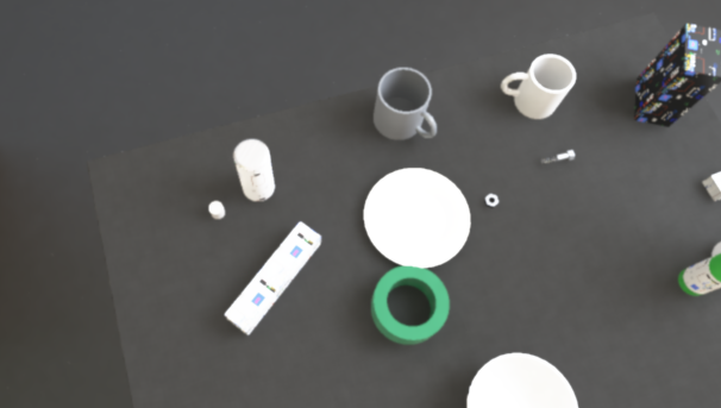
What's the distance from my viewpoint to the bottle near column 718, row 271? Give it in millimetres. Return JSON.
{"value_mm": 922}

Is the mug near column 550, row 79 at less than 2000 millimeters from the camera? Return JSON.
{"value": true}

Who is nearer to the camera, point column 375, row 218 or point column 45, row 339? Return JSON.
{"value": "point column 375, row 218"}

What is the direct line distance between the bottle near column 718, row 271 and the mug near column 550, row 79? Give it in millimetres. Return JSON.
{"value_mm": 419}

Could you work out the distance between point column 368, row 96 and point column 375, row 218? Give it in millimetres. Return JSON.
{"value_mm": 241}

